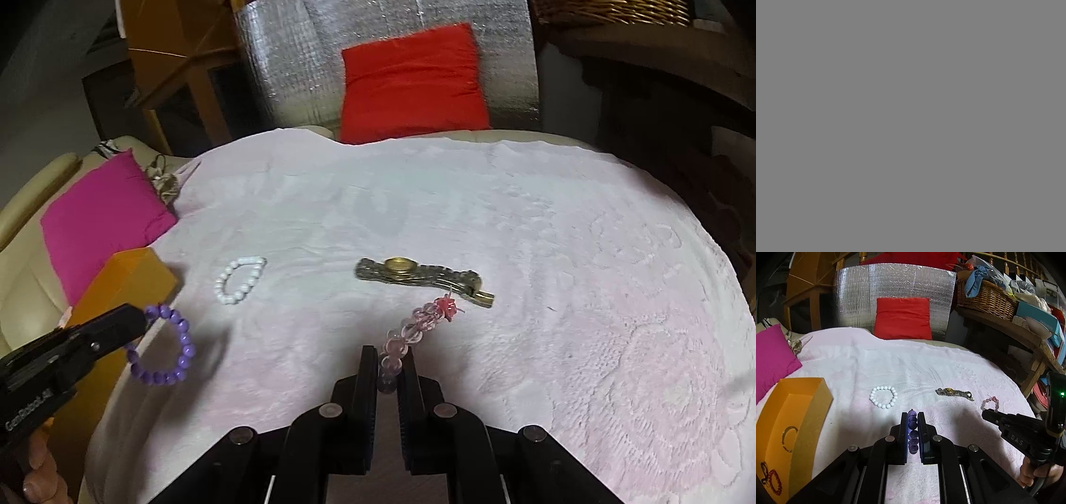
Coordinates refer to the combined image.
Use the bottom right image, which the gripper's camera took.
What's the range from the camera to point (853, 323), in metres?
0.85 m

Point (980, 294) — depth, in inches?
18 in

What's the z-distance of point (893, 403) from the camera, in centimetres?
25 cm

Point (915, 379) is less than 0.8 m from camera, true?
yes

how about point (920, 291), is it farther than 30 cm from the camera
yes

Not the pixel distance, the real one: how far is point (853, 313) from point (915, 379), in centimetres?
90 cm

